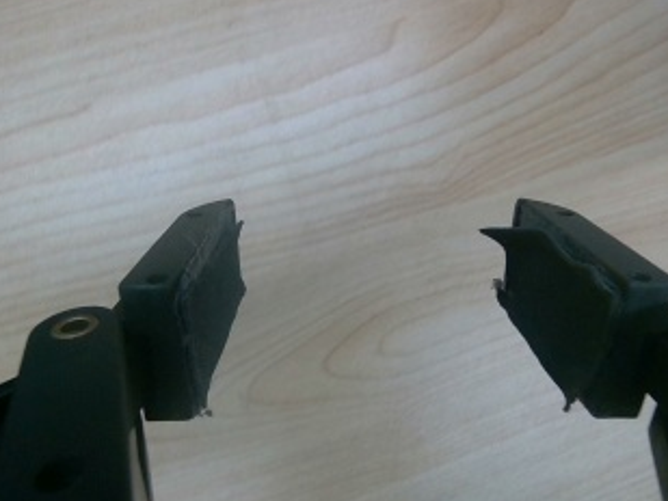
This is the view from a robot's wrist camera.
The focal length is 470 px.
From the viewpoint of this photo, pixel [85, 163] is 7 inches away.
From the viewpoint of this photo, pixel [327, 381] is 7 inches away.
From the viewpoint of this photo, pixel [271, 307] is 7 inches away.
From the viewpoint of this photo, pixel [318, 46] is 8 inches away.
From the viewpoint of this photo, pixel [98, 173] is 7 inches away.
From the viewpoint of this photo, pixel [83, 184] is 7 inches away.
